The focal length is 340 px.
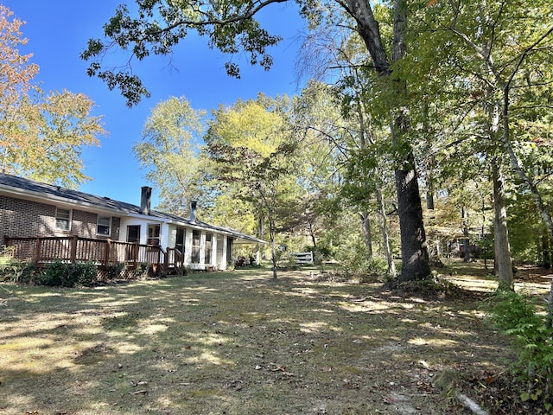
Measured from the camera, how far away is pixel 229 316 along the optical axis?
6.25 metres

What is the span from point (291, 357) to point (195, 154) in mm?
30580

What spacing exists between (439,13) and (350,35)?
7967mm

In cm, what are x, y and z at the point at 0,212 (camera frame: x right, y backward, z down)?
(-889, -1086, 15)

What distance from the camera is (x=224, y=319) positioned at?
19.6ft

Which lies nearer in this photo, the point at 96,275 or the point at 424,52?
the point at 424,52

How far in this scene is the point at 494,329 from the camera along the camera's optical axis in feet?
18.1

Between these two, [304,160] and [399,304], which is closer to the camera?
[399,304]

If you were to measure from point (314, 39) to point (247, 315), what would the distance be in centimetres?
826

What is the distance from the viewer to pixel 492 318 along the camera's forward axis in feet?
9.27

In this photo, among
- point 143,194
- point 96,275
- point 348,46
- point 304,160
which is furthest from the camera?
point 304,160

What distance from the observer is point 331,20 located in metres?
11.2

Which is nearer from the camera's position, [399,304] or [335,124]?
[399,304]

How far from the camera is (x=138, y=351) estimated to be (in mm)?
4191

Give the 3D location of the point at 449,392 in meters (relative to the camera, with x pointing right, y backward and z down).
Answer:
(1.55, -3.01, 1.65)

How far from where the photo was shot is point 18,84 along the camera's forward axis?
19766 millimetres

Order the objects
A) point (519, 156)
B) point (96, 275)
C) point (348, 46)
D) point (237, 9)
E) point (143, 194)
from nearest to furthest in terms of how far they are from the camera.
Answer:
point (519, 156), point (237, 9), point (96, 275), point (348, 46), point (143, 194)

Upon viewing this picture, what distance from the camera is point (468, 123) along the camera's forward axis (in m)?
7.24

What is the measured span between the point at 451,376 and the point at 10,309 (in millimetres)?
7242

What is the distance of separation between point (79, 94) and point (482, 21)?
26.3m

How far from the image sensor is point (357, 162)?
857cm

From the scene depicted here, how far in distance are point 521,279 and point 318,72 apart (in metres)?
11.1

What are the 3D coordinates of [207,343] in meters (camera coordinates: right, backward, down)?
(-0.93, -4.57, 1.85)
